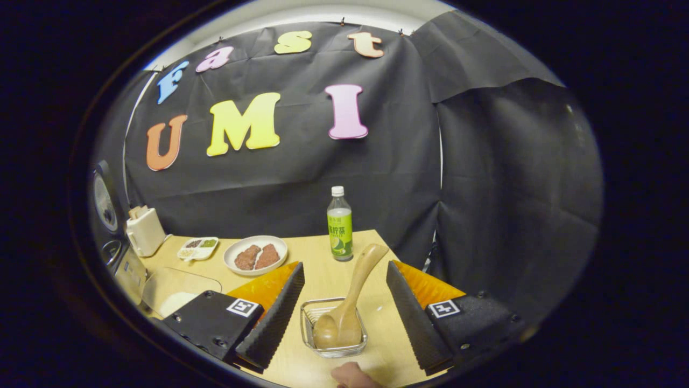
Query: Depth to pixel 266,103, please.
Result: approx. 61 centimeters
Query: Give me the depth of pixel 310,173.
Result: approx. 69 centimeters
Query: Pixel 441,215 — depth?
Result: approx. 78 centimeters
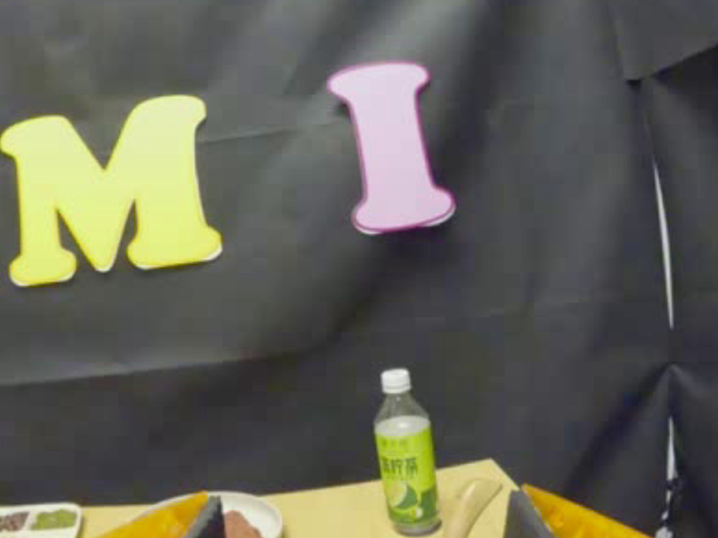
Query: Depth to pixel 54,279, please.
Result: approx. 88 centimeters
Query: Give me the depth of pixel 414,269.
Result: approx. 94 centimeters
Query: Pixel 180,282 — depth?
Result: approx. 92 centimeters
